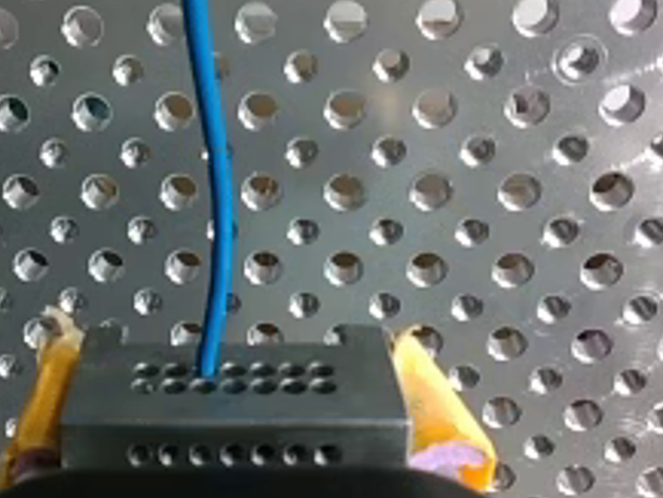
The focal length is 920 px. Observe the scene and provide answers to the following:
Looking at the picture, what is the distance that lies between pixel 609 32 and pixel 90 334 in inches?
5.41

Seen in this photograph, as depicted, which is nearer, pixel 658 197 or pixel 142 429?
pixel 142 429

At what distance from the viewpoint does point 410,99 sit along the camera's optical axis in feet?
0.70

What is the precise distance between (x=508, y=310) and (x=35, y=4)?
0.14 meters

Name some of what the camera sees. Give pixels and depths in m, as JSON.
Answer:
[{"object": "tabletop", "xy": [560, 160], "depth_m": 0.219}, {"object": "connector", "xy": [239, 429], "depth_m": 0.108}]

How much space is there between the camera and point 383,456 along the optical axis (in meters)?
0.11

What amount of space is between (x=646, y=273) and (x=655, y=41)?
0.181ft

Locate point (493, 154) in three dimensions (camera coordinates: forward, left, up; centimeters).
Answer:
(21.9, -3.7, 2.2)

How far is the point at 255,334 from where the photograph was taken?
0.785 ft

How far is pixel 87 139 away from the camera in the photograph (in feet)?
0.71

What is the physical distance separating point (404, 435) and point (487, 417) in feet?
0.47

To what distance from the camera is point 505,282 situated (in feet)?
0.77

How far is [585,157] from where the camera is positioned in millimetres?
219

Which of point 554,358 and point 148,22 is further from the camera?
point 554,358

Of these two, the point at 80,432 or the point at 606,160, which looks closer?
the point at 80,432

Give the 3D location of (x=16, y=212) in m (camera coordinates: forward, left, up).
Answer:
(0.223, 0.079, 0.009)

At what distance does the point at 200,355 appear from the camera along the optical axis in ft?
0.39

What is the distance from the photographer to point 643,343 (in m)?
0.24
